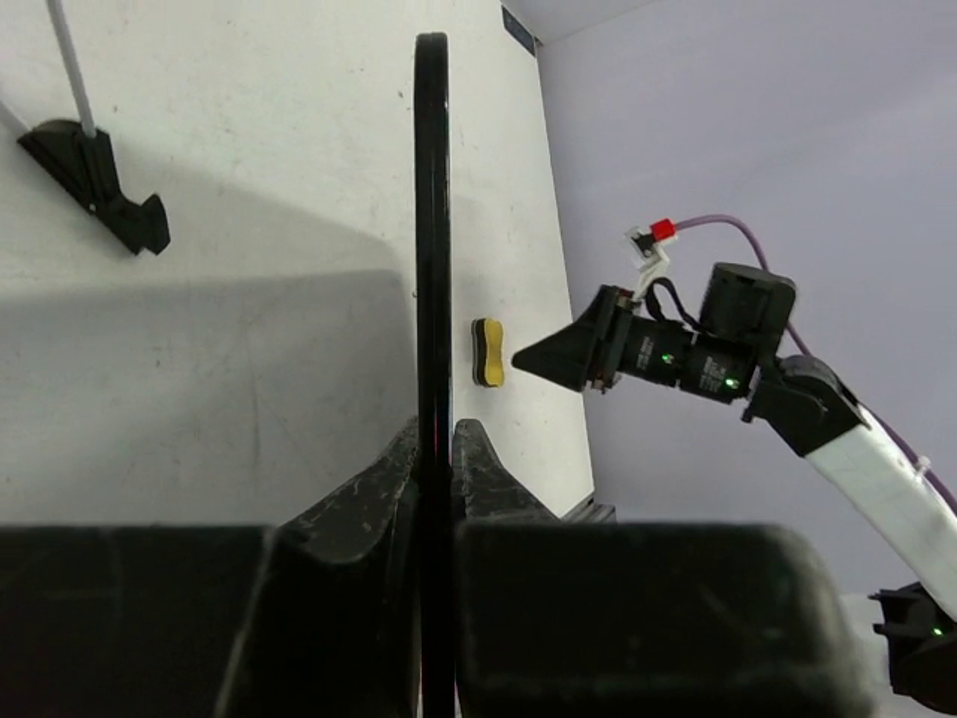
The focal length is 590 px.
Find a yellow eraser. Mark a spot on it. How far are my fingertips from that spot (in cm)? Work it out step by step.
Where the fingertips would meet: pixel (446, 430), depth ≈ 14.9 cm
Yellow eraser: pixel (486, 329), depth ≈ 61.8 cm
Forward = object depth − fingertip depth = 61.8 − 14.9 = 46.9 cm
Right of the fingertips ≈ 2.6 cm
Down from the fingertips ≈ -5.3 cm
Total distance = √(forward² + right² + down²) = √(46.9² + 2.6² + (-5.3)²) = 47.3 cm
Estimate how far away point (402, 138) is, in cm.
55.1
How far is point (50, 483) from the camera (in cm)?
26.9
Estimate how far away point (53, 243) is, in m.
0.281
